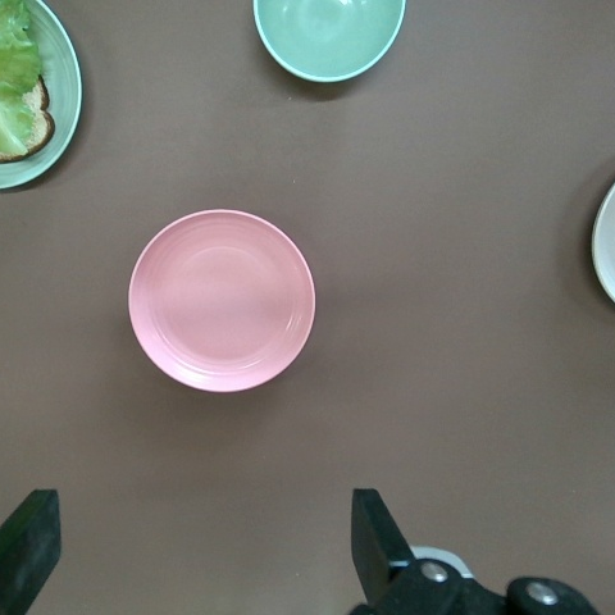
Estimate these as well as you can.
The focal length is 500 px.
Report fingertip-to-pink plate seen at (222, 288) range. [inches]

15.5 inches

